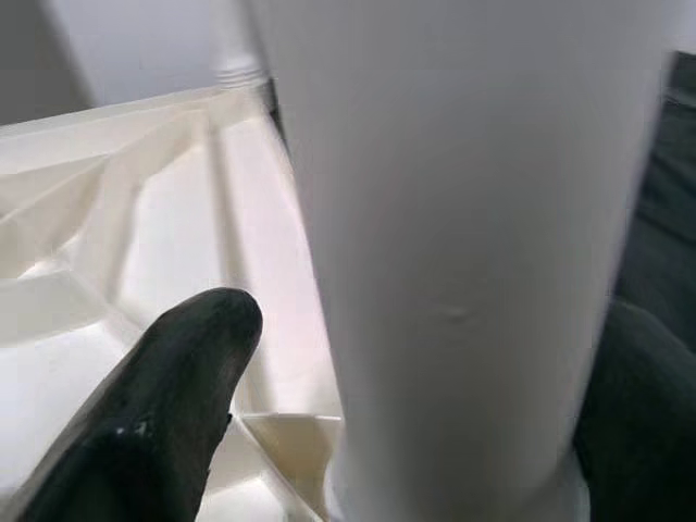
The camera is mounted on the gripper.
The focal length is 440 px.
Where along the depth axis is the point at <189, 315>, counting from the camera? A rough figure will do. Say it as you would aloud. eight centimetres
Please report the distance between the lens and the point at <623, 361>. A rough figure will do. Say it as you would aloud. six centimetres
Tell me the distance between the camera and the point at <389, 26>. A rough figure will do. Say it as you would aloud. four centimetres
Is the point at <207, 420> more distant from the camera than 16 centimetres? no
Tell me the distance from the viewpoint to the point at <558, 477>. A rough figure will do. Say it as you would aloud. six centimetres
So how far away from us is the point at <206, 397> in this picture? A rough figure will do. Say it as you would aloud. seven centimetres
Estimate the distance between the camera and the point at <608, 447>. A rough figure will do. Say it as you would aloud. six centimetres
